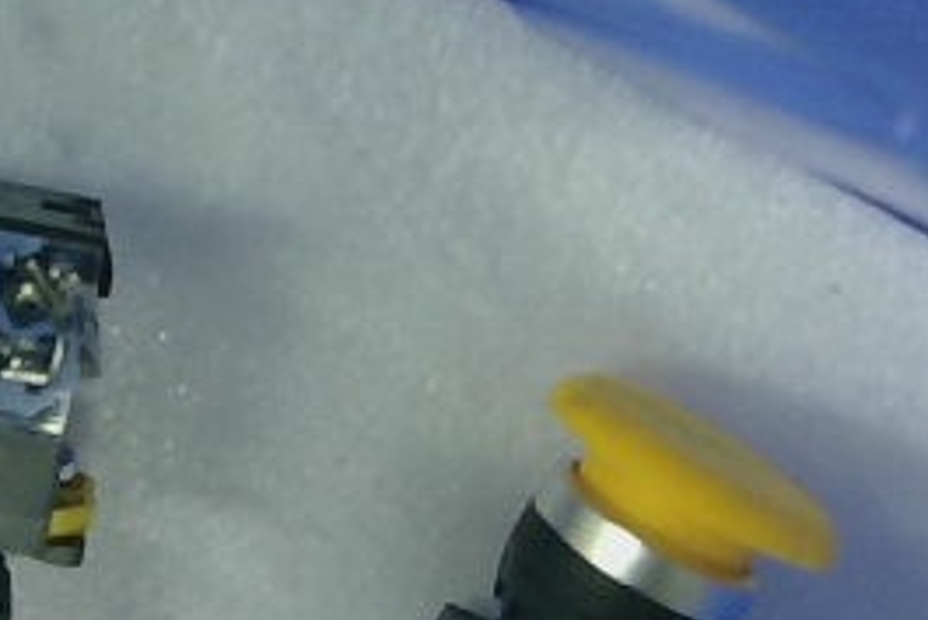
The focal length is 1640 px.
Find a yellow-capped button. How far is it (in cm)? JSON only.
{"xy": [663, 471], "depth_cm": 21.1}
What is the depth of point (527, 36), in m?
0.23
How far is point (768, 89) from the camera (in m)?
0.16
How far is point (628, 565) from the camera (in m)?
0.21
